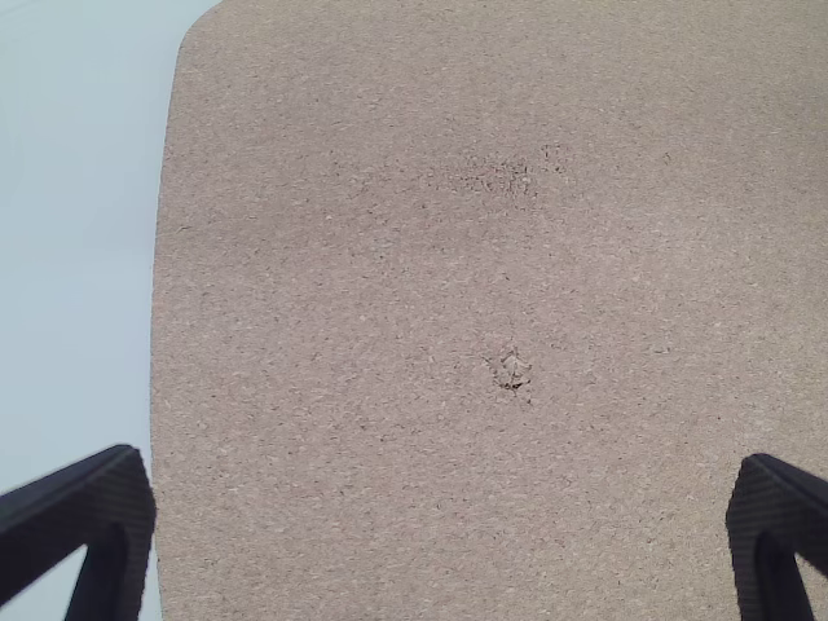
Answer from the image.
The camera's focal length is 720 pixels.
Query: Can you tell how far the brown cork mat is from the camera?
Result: 23.5cm.
